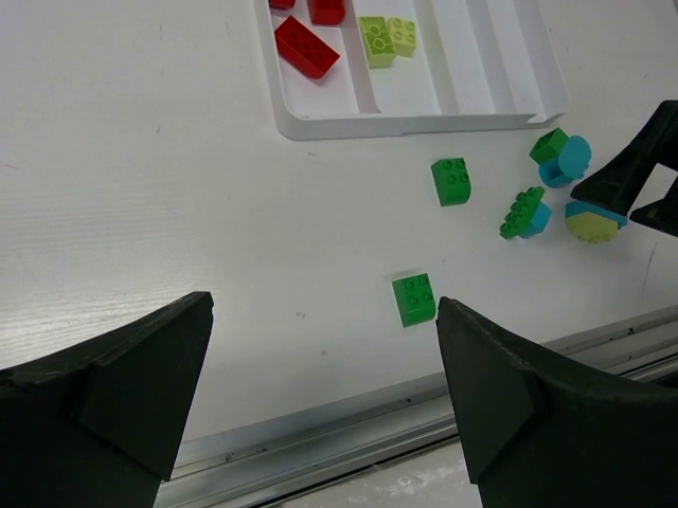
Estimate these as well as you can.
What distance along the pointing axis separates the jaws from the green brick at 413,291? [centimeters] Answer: 15.1 cm from the fingertips.
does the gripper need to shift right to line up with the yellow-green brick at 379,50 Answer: Yes.
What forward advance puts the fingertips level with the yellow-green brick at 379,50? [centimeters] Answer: Approximately 36.8 cm.
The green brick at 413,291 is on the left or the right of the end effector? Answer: I'm going with right.
